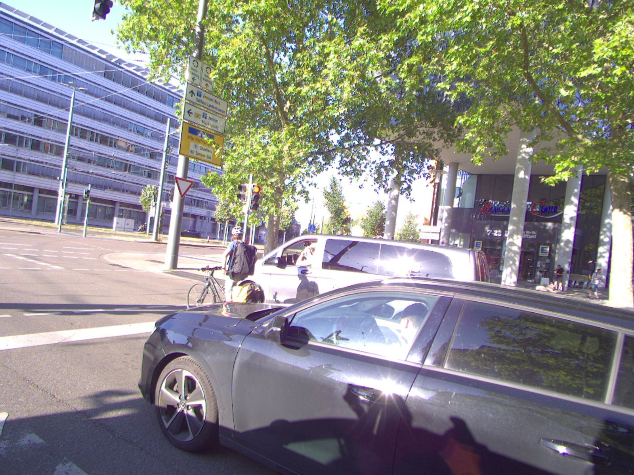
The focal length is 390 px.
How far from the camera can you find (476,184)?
40407 millimetres

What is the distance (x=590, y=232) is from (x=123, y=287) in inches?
1470

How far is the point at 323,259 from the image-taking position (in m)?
7.44

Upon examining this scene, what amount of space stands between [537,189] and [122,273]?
4440 centimetres

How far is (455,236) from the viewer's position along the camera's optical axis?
131ft

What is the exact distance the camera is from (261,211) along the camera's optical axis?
616 inches

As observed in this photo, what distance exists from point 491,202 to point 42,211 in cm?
5816

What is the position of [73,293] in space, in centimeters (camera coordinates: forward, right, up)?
(776, -500, -111)

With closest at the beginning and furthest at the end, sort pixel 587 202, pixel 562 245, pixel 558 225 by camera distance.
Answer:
pixel 562 245
pixel 558 225
pixel 587 202

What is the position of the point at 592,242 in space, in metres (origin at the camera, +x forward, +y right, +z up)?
(34.14, 23.22, -0.42)

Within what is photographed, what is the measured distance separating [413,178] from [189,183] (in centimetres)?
1334

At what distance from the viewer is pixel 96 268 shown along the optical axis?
12288 millimetres

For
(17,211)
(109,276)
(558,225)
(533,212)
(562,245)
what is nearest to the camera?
(109,276)

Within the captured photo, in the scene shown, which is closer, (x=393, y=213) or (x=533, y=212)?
(x=393, y=213)

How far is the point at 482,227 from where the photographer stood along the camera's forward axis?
3565 cm

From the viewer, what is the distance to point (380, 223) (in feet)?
145

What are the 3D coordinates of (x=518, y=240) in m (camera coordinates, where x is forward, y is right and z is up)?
(23.36, 11.67, -0.16)

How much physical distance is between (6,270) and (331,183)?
31433 mm

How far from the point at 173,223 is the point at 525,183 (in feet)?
209

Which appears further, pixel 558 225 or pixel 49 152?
pixel 49 152

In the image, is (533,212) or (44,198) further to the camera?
(44,198)

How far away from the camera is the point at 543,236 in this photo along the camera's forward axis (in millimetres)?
31596

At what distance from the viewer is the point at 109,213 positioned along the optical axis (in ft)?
207
